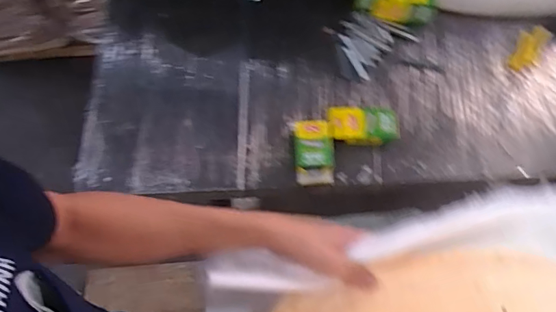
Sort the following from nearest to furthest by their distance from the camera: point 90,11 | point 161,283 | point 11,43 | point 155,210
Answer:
point 155,210 → point 161,283 → point 90,11 → point 11,43

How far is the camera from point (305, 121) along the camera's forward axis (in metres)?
1.01

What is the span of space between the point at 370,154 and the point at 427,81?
25.5 cm

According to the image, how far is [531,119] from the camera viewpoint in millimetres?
1029

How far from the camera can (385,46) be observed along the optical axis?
1164 mm

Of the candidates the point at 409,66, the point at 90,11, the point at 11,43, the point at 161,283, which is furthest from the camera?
the point at 11,43

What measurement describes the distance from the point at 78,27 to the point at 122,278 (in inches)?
42.85

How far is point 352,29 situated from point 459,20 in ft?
0.90

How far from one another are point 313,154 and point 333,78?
26.0cm

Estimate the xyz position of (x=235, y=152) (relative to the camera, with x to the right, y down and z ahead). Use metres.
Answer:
(-0.101, -0.009, 1.045)

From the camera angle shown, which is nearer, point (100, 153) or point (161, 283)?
point (100, 153)

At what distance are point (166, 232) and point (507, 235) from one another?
0.44 m

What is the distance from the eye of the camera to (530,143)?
1.01m

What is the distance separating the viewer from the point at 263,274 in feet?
1.64

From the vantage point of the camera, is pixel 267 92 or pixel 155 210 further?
pixel 267 92

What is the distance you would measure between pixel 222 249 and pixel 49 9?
1.69 meters

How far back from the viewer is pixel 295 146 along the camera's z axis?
3.223ft

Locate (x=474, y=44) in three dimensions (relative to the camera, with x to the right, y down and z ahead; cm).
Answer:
(51.2, -29.2, 113.9)

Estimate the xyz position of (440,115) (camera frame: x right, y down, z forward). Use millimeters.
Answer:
(377, -94, 1012)

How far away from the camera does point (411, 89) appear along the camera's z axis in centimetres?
106.4

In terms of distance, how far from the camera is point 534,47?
1085 millimetres

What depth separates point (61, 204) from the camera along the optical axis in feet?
1.52

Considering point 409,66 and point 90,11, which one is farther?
point 90,11
